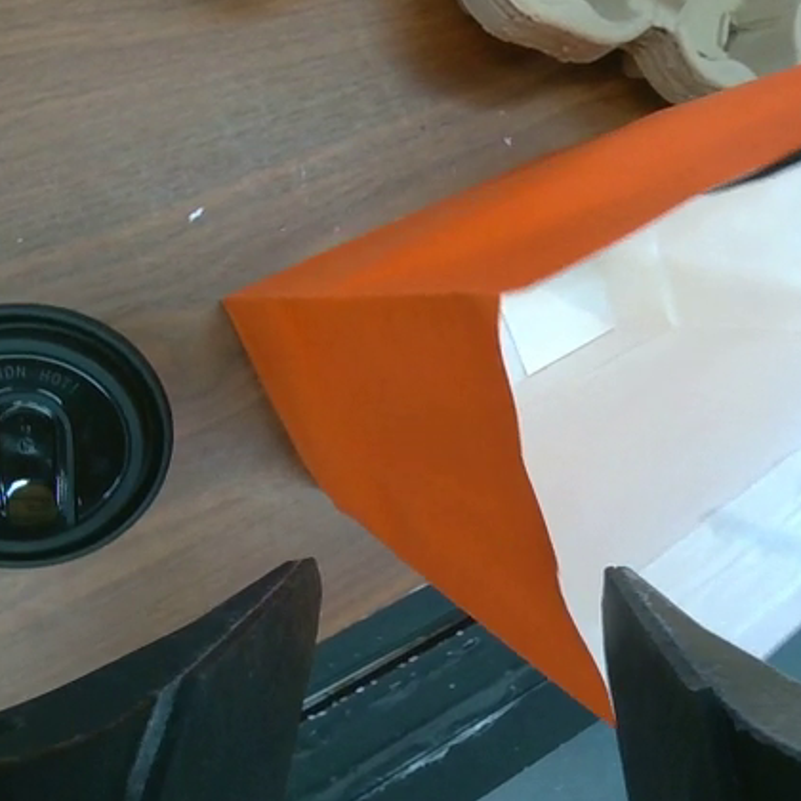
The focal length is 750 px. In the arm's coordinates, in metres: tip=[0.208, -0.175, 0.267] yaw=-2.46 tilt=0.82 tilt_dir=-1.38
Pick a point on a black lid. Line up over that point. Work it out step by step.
Black lid: at (25, 420)
Going straight down, the gripper lands at: (246, 429)
Offset right in the picture ≈ -0.085 m
Offset up in the picture ≈ 0.019 m
Picture right, in the arm's axes = (cos(yaw), sin(yaw)) = (cos(-2.46), sin(-2.46)) = (-0.777, -0.630)
Picture up, in the arm's axes = (-sin(yaw), cos(yaw)) = (0.630, -0.777)
Move = offset right * picture right + offset up * picture up = -0.085 * (-0.777, -0.630) + 0.019 * (0.630, -0.777) = (0.078, 0.039) m
Target = tip + move = (0.208, -0.175) + (0.078, 0.039) = (0.286, -0.136) m
Length of the move = sqrt(0.078^2 + 0.039^2) = 0.087 m
Lined up already (within 0.02 m)? 0.087 >= 0.02, so no
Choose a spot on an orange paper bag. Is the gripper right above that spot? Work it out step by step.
Orange paper bag: at (538, 367)
Going straight down, the gripper lands at: (246, 429)
Offset right in the picture ≈ 0.158 m
Offset up in the picture ≈ 0.029 m
Picture right, in the arm's axes = (cos(yaw), sin(yaw)) = (cos(-2.46), sin(-2.46)) = (-0.777, -0.630)
Picture up, in the arm's axes = (-sin(yaw), cos(yaw)) = (0.630, -0.777)
Move = offset right * picture right + offset up * picture up = 0.158 * (-0.777, -0.630) + 0.029 * (0.630, -0.777) = (-0.104, -0.122) m
Target = tip + move = (0.208, -0.175) + (-0.104, -0.122) = (0.104, -0.297) m
Length of the move = sqrt((-0.104)^2 + (-0.122)^2) = 0.160 m
Lined up (within 0.02 m)? 0.160 >= 0.02, so no
